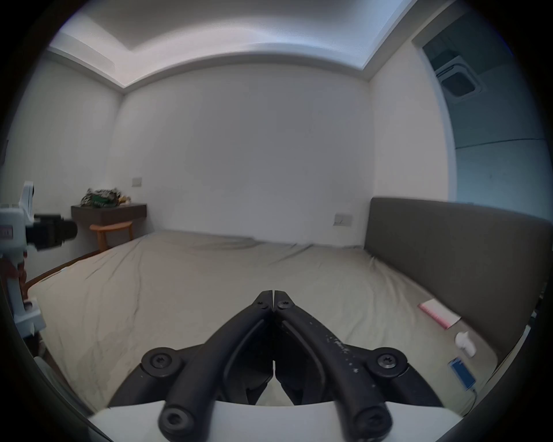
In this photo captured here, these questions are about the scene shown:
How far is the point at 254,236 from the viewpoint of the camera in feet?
4.708

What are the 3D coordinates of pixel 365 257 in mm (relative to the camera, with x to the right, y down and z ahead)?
(718, 287, 1176)

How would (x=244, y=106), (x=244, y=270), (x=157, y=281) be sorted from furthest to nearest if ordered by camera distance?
(x=244, y=106) → (x=244, y=270) → (x=157, y=281)

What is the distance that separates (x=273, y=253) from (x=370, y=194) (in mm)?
1054

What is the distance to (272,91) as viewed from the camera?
122.7 centimetres

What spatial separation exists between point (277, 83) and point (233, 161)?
2.971 ft

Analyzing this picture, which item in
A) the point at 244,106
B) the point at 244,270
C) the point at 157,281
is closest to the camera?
the point at 157,281

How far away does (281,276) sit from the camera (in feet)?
2.687

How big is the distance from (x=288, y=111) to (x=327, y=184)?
760 mm

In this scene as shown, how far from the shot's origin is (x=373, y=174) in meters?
1.338

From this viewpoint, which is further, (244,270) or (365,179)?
(365,179)

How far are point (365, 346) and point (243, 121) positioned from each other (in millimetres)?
1683

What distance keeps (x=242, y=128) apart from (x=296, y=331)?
153.7 centimetres

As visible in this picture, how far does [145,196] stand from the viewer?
137.2 centimetres

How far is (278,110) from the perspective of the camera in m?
1.262

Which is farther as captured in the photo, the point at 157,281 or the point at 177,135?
the point at 177,135

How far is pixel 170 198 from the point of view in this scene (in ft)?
4.521

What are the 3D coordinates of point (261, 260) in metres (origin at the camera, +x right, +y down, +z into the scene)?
(-0.098, 0.244, 1.007)

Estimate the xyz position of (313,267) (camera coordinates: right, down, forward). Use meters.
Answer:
(0.223, 0.280, 0.949)

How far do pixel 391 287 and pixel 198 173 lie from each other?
66.15 inches

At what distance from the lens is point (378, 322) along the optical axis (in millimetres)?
451

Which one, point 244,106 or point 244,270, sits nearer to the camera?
point 244,270

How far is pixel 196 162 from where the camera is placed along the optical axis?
1329mm
